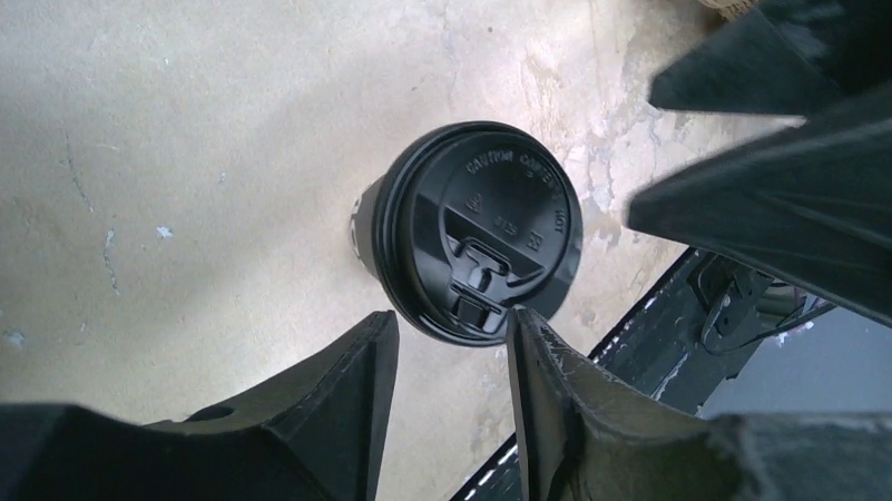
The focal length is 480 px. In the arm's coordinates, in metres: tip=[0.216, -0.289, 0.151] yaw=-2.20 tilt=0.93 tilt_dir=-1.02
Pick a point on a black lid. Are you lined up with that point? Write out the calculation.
Black lid: pixel (487, 217)
Going straight down, the gripper lands at: (430, 310)
Gap right in the picture ~ 0.024 m
Gap up in the picture ~ 0.033 m
Picture right, in the arm's axes = (cos(yaw), sin(yaw)) = (cos(-2.20), sin(-2.20)) = (-0.589, -0.808)
Picture up, in the arm's axes = (-sin(yaw), cos(yaw)) = (0.808, -0.589)
Move = gap right * picture right + gap up * picture up = 0.024 * (-0.589, -0.808) + 0.033 * (0.808, -0.589) = (0.013, -0.039) m
Goal = tip + move = (0.216, -0.289) + (0.013, -0.039) = (0.229, -0.328) m
Distance to move = sqrt(0.013**2 + (-0.039)**2) = 0.041 m
Lined up (within 0.02 m)? 0.041 >= 0.02, so no
